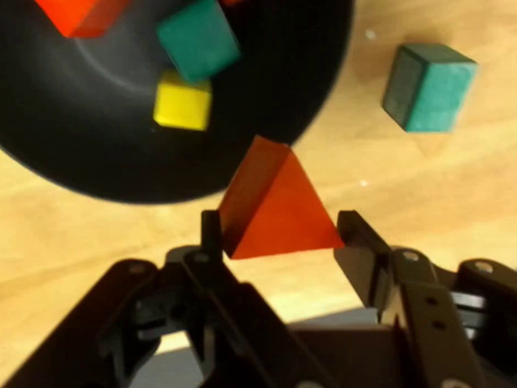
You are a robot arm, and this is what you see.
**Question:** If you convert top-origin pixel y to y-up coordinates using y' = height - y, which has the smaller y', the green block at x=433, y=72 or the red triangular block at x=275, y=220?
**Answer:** the red triangular block

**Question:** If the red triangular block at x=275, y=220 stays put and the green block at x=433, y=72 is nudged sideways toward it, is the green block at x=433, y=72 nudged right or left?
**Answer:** left

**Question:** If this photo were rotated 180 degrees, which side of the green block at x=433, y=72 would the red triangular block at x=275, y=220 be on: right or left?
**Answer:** right

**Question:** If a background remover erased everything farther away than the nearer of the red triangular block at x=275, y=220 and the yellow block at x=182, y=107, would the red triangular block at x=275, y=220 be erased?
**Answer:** no

